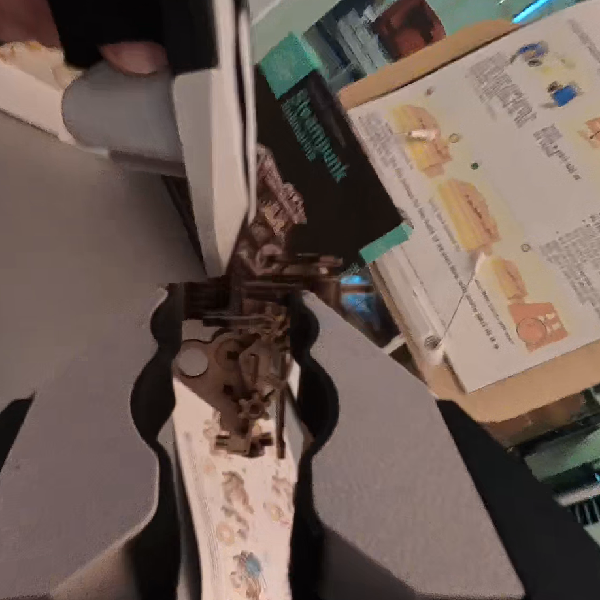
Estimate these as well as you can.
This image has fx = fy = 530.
pixel (8, 100) depth: 33.9 cm
camera-to-pixel (58, 317) distance: 29.0 cm
z offset pixel (376, 19) from pixel (408, 62): 328.8 cm
pixel (124, 531) depth (from camera): 6.6 cm
farther-by pixel (170, 77) vs pixel (107, 429): 8.6 cm
line length pixel (408, 62) to pixel (170, 77): 42.6 cm
pixel (58, 317) / pixel (376, 19) distance: 406.0 cm
